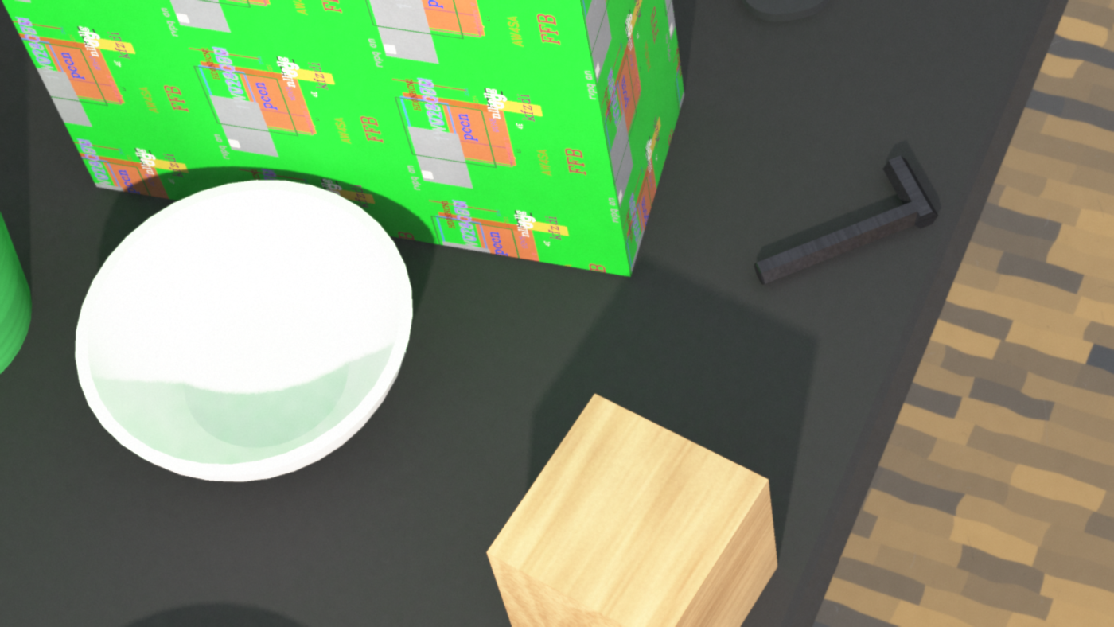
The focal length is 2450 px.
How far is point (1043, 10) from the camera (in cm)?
66.4
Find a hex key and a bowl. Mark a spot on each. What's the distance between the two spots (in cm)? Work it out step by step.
Hex key: pixel (859, 231), depth ≈ 62.7 cm
Bowl: pixel (245, 330), depth ≈ 63.6 cm
Offset across the image ≈ 16.1 cm
Depth offset = 63.6 - 62.7 = 0.9 cm
Total distance = sqrt(offset across the image^2 + depth offset^2) = sqrt(16.1^2 + 0.9^2) = 16.1 cm
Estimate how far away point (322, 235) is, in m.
0.631
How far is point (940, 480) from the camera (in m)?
1.387
